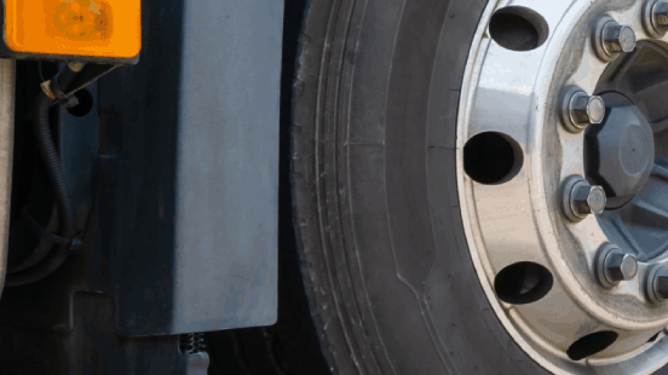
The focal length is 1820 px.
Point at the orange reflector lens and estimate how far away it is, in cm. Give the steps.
Location: (72, 19)
Edge pixels: (5, 12), (140, 27)
Size in pixels = √((140 - 5)² + (27 - 12)²) = 136 px
True size ≈ 13.3 cm
Distance = focal length × true size / size in pixels = 1820 × 13.3 / 136 = 178.0 cm
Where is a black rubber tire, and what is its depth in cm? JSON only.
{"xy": [387, 161], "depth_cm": 204.6}
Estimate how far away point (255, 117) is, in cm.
189.5
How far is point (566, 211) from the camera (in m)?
2.19
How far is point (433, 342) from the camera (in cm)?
207.0
